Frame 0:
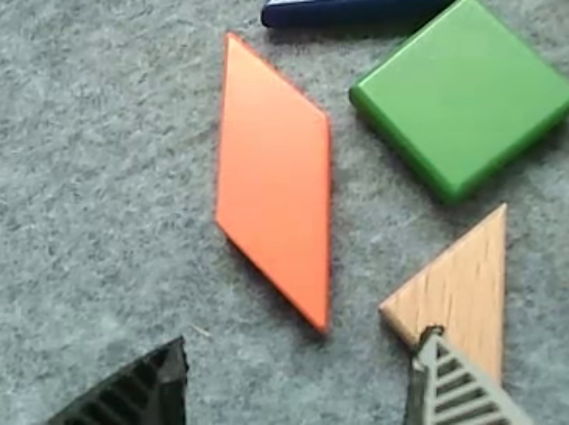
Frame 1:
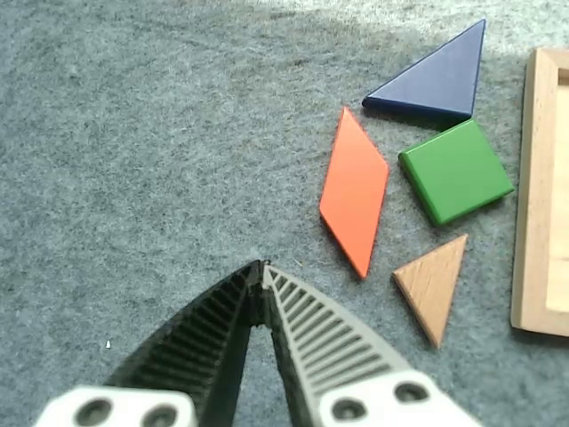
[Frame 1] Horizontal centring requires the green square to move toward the left.
